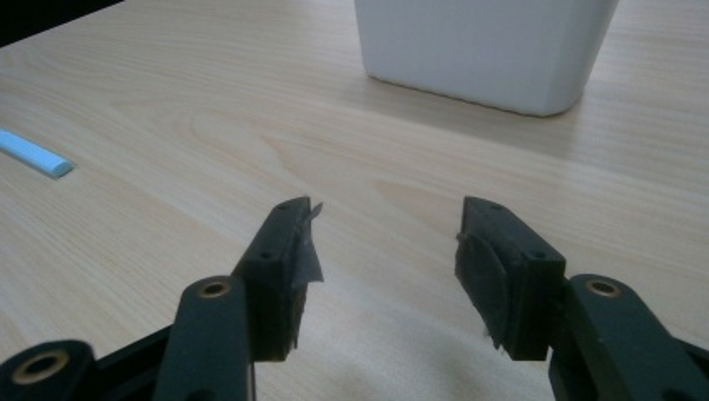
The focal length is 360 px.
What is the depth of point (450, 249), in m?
0.15
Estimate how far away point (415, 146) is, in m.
0.20
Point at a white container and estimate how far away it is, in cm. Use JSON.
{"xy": [499, 54], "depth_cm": 19.4}
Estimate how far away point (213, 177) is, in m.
0.21
